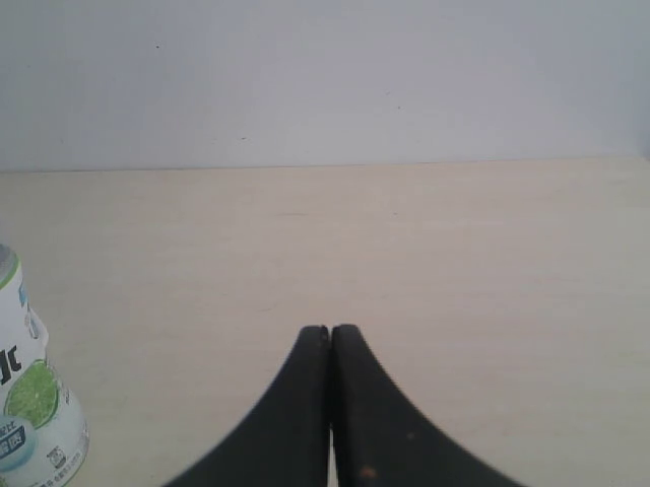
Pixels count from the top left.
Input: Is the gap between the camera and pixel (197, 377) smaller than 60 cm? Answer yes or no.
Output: Yes
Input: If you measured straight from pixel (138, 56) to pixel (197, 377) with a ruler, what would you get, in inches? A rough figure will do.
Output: I get 18 in.
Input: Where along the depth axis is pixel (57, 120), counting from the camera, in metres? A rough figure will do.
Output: 0.71 m.
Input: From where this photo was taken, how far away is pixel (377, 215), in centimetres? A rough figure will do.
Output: 62 cm from the camera.
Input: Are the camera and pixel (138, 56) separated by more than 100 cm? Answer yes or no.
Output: No
